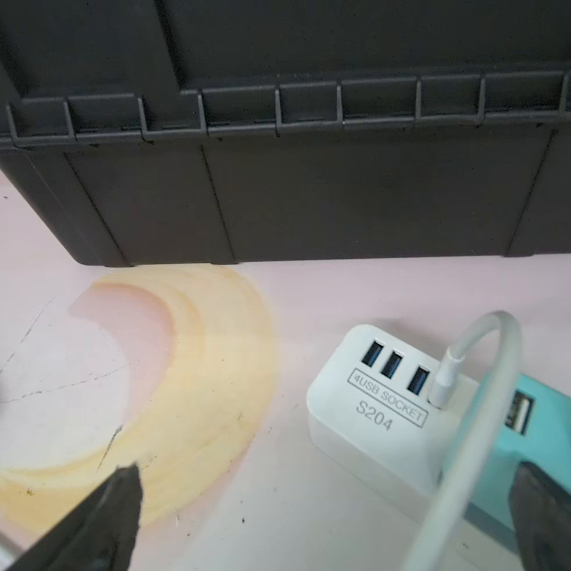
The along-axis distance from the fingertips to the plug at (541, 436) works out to 0.4 in.
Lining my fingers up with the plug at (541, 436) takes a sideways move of 2.2 in right.
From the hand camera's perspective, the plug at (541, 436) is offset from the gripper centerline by 0.2 in up.
